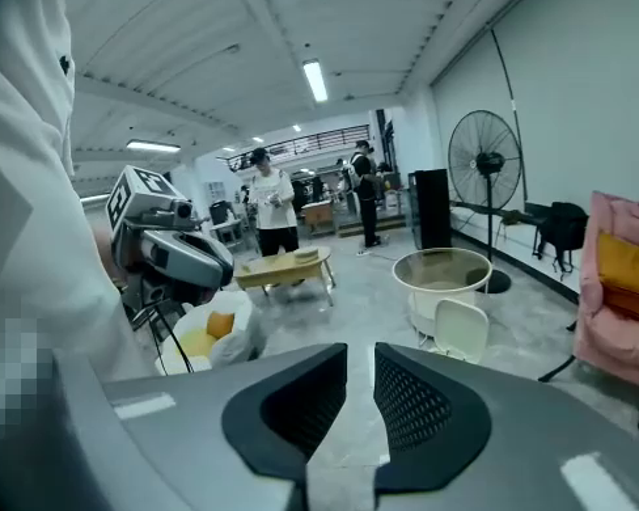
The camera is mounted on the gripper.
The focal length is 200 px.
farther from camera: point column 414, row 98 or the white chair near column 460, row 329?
It's point column 414, row 98.

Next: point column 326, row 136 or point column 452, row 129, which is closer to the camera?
Should be point column 452, row 129.

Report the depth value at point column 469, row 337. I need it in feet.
It's about 1.6 feet away.

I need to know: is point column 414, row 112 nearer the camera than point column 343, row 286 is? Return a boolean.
false

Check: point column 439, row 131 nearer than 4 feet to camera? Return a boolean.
false

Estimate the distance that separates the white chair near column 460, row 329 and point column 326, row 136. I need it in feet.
Close to 18.4 feet.

